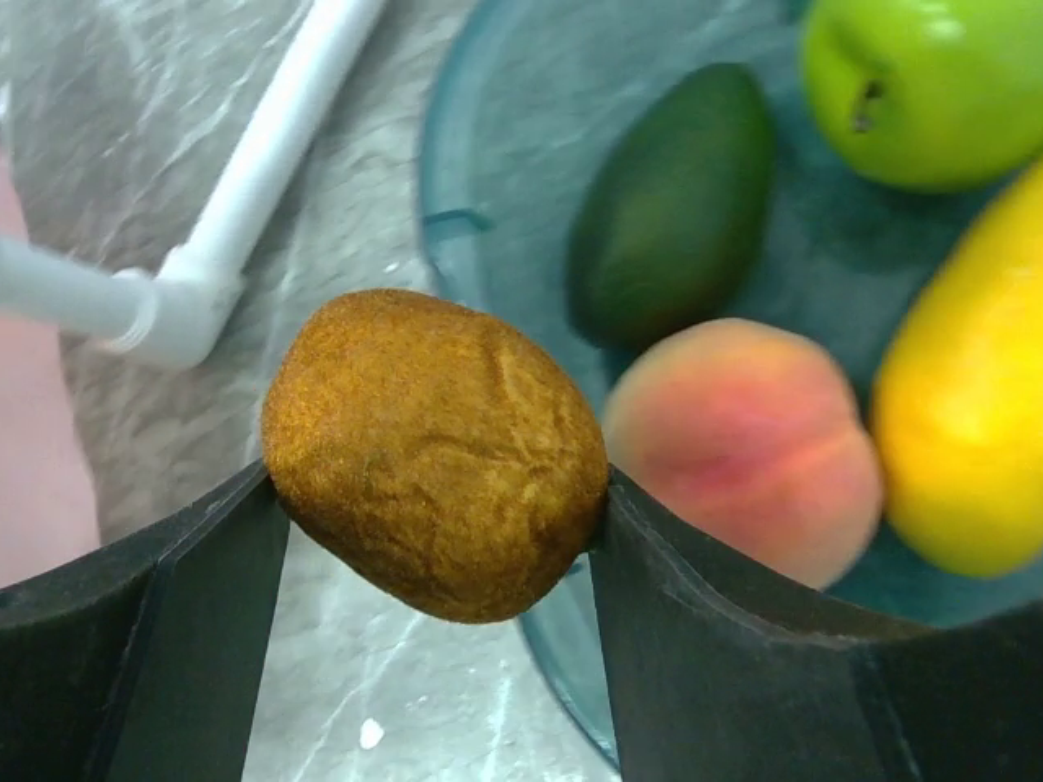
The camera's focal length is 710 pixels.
Input: If the yellow fruit seen at 1011,373 and the avocado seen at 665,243 were accidentally swapped, on which side of the avocado would the yellow fruit seen at 1011,373 then be, left or right?
Output: left
Input: If a caption for this image read 'the avocado is on the left, the yellow fruit seen at 1011,373 is on the right', would the caption contain an error?
Output: no
Input: Starting a slow downward pan at the top of the picture, which would a viewer see before the other: the yellow fruit seen at 1011,373 or the avocado?
Output: the avocado
